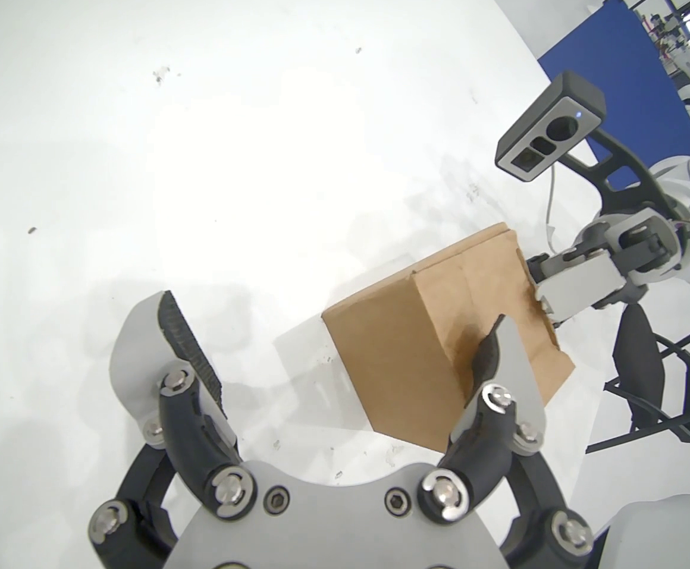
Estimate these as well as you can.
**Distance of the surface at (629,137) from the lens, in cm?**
It's about 102.7 centimetres away.

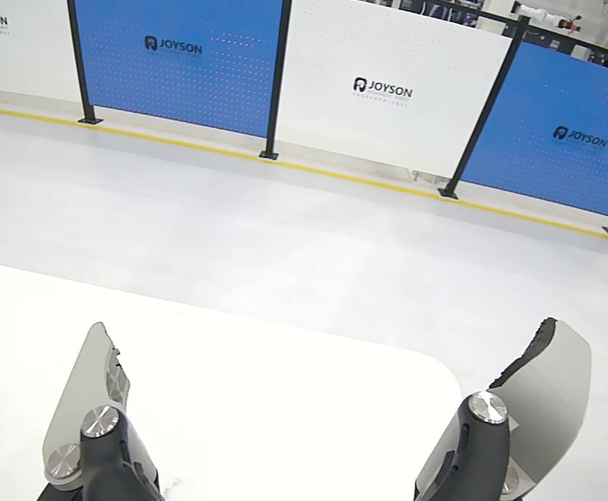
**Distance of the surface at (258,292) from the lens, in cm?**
It's about 156.4 centimetres away.

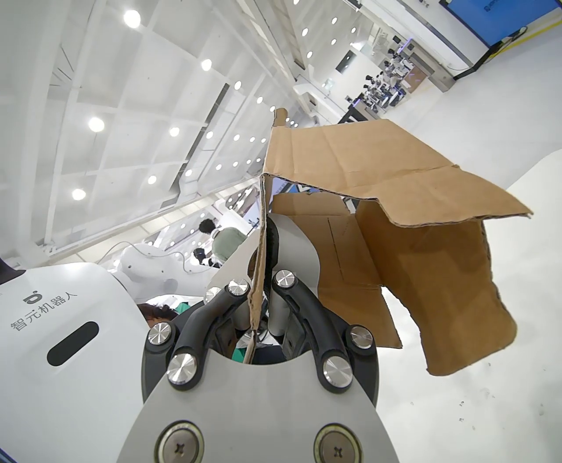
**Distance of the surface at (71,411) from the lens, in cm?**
It's about 24.0 centimetres away.

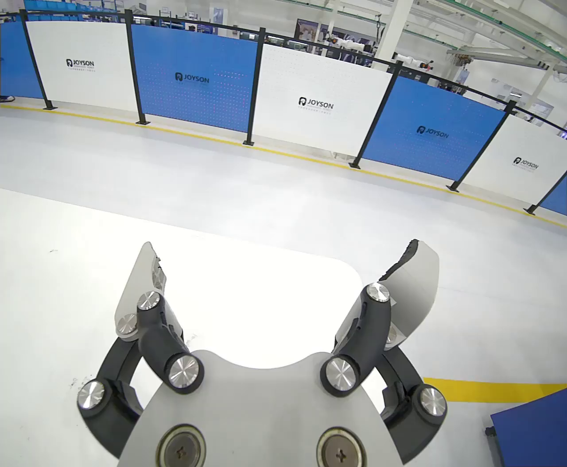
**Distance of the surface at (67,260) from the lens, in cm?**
It's about 38.9 centimetres away.

